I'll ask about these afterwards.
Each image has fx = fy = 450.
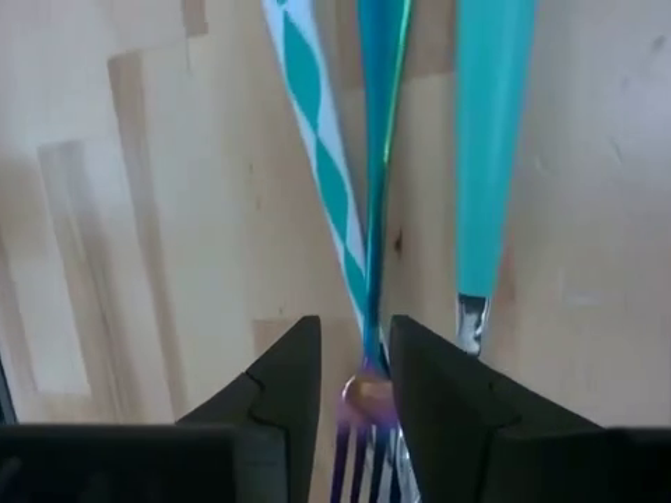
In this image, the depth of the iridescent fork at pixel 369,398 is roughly 155 millimeters.
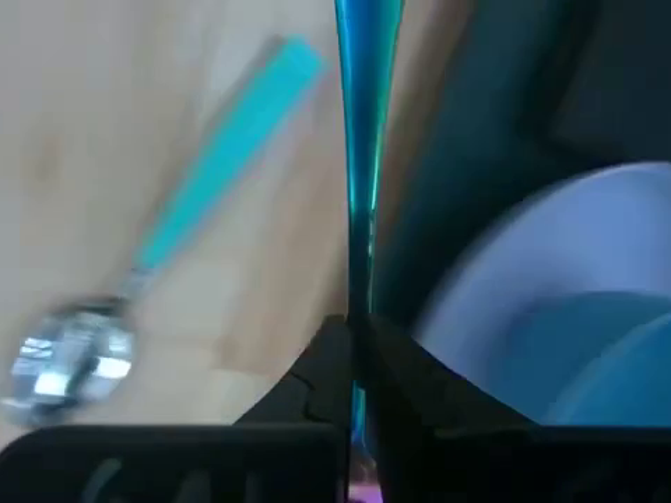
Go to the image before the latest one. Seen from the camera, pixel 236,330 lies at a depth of 169 millimeters.
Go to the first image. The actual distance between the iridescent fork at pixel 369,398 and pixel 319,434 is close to 28 millimeters.
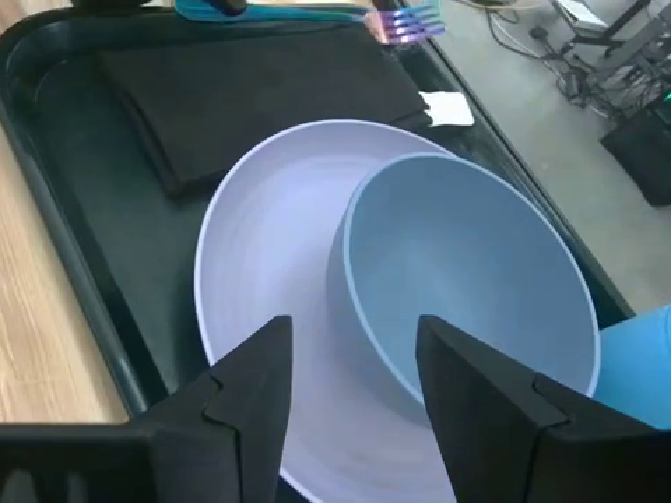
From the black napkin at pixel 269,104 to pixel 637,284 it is 2112 millimeters.
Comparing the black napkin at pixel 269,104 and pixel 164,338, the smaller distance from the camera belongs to pixel 164,338.
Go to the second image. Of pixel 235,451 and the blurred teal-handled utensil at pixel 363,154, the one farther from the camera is the blurred teal-handled utensil at pixel 363,154.
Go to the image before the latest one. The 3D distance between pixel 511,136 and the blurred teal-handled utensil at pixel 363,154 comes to 187 millimeters.
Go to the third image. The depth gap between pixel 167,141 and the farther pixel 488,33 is 2319 millimeters.
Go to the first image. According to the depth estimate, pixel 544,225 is 133 millimeters from the camera.
